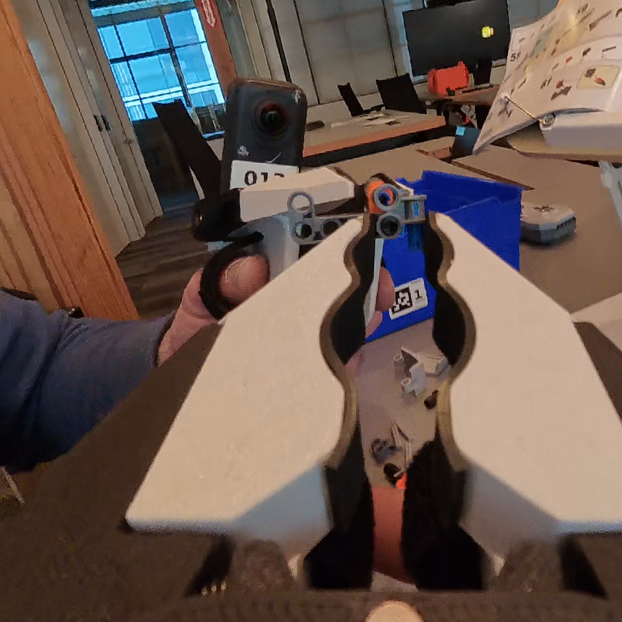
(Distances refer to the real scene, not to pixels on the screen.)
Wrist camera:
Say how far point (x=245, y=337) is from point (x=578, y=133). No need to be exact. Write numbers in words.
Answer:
Three hundred seventeen millimetres.
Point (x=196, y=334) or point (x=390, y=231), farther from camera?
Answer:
Point (x=390, y=231).
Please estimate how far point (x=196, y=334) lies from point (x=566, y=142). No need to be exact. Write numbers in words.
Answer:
Three hundred thirty-three millimetres.
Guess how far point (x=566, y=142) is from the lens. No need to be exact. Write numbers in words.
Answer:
Three hundred thirty-six millimetres.
